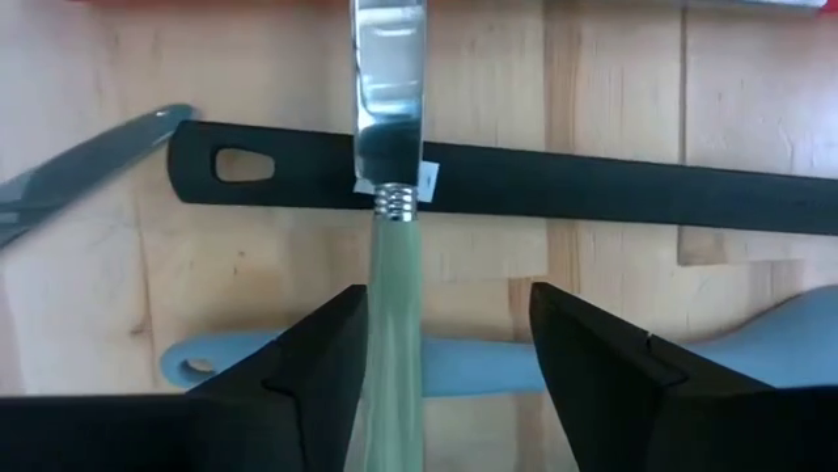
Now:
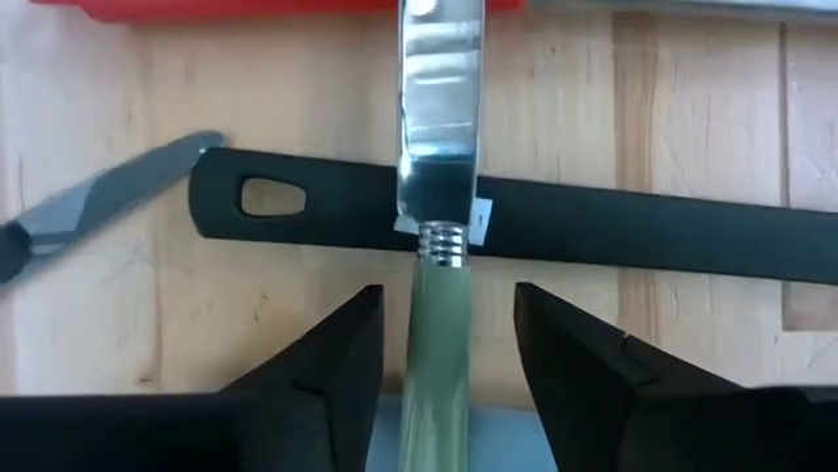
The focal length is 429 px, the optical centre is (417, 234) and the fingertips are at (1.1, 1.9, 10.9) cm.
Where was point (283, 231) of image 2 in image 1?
[255, 195]
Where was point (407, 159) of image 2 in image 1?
[364, 123]
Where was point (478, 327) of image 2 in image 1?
[425, 270]
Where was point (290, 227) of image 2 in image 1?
[261, 192]
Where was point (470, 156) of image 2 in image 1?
[418, 121]
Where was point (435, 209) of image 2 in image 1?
[389, 172]
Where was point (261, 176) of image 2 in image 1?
[232, 146]
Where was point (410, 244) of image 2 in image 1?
[367, 203]
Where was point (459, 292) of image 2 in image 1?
[409, 242]
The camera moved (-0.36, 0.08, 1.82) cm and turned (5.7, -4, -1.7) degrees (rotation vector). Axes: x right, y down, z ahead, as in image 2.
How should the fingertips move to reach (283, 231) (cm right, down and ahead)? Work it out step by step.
Same point in image 1: (255, 195)
Lens distortion: small
With the camera's turn undone = (255, 195) rotated by (-5.7, 4, 1.7) degrees = (290, 234)
Shift in x = 290 - 283 = 7 px, too small to triangulate
Estimated depth ~ 11.3 cm
Right of the camera = (x - centre x) * depth / focal length = (283 - 417) * 11.3 / 429 = -3.5 cm
Down from the camera = (y - centre y) * depth / focal length = (231 - 234) * 11.3 / 429 = -0.1 cm
Offset = (right, down, depth) - fingertips = (-3.5, -0.1, 11.3) - (1.1, 1.9, 10.9) = (-4.6, -2.0, 0.4) cm
Would closing now pinch that exact spot? maybe
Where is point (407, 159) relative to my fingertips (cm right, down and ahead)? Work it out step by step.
Same point in image 1: (364, 123)
Lens distortion: small
With the camera's turn undone = (364, 123) rotated by (-5.7, 4, 1.7) degrees = (398, 167)
Shift in x = 398 - 407 = -9 px, too small to triangulate
Estimated depth ~ 9.4 cm
Right of the camera = (x - centre x) * depth / focal length = (407 - 417) * 9.4 / 429 = -0.2 cm
Down from the camera = (y - centre y) * depth / focal length = (159 - 234) * 9.4 / 429 = -1.6 cm
Offset = (right, down, depth) - fingertips = (-0.2, -1.6, 9.4) - (1.1, 1.9, 10.9) = (-1.3, -3.5, -1.5) cm
Would closing now pinch that exact spot? no
